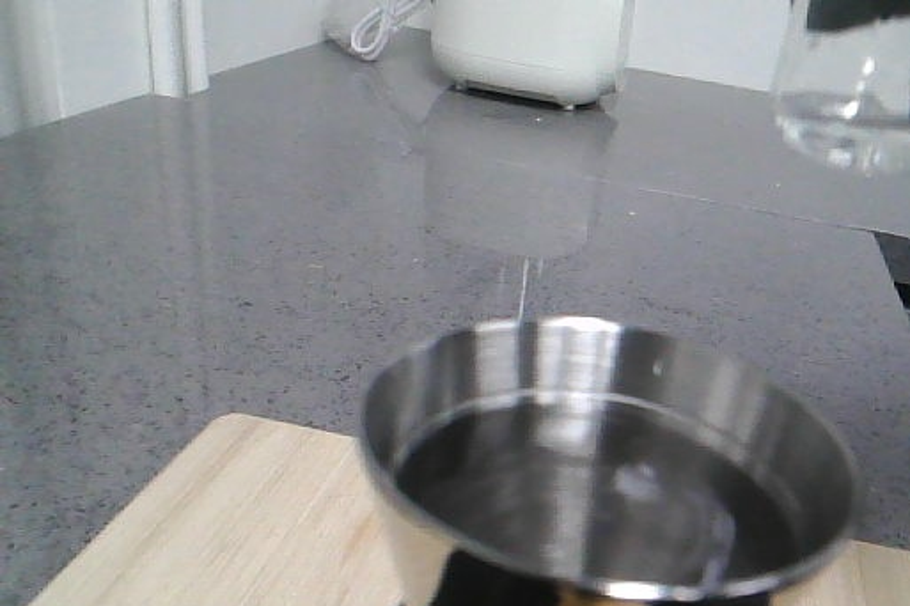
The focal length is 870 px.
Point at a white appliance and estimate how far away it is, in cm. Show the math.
Pixel: (557, 52)
Endpoints: (433, 54), (627, 54)
Size in pixels = 627 - 433 = 194 px
True size: about 20.7 cm
Depth = focal length * true size / size in pixels = 870 * 20.7 / 194 = 92.8 cm
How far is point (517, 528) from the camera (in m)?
0.109
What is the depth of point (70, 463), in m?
0.320
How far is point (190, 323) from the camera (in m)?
0.423
